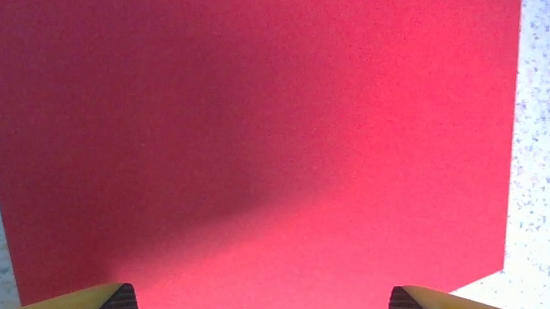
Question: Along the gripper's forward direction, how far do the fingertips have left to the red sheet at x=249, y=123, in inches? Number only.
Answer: 1.4

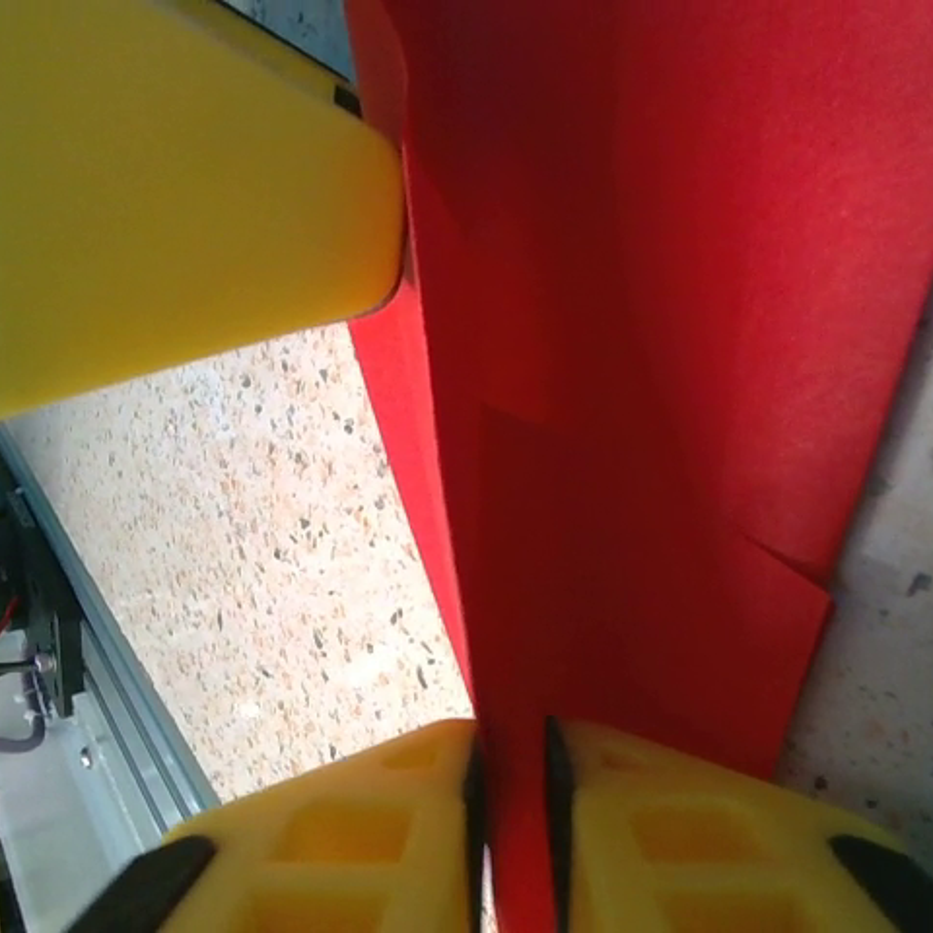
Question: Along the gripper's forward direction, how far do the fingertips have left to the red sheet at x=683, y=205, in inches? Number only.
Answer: 0.5

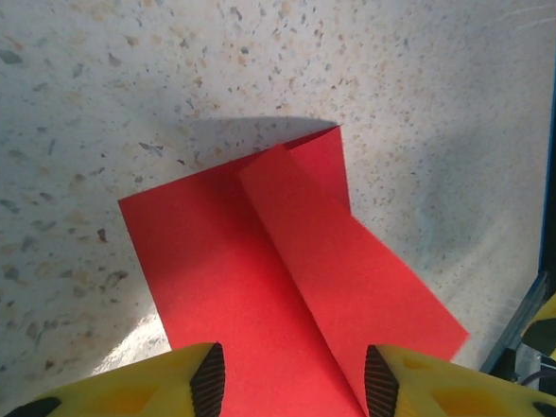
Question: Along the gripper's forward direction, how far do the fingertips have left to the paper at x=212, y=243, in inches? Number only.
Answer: 1.3

